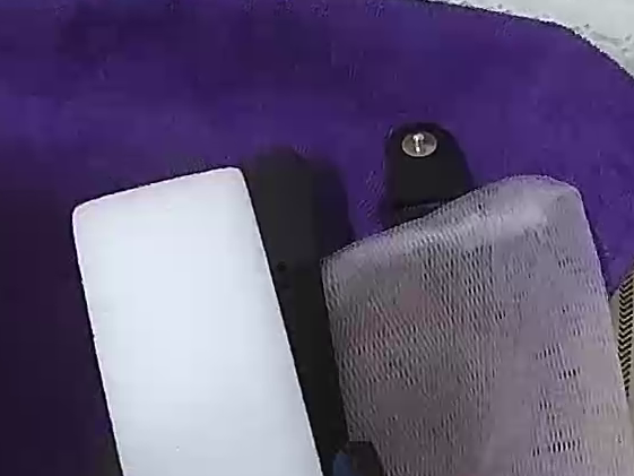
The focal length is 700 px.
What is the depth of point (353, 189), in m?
0.193
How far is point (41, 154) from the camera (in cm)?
22.1
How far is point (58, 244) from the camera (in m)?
0.202
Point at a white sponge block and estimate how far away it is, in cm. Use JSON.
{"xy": [193, 353], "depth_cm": 11.3}
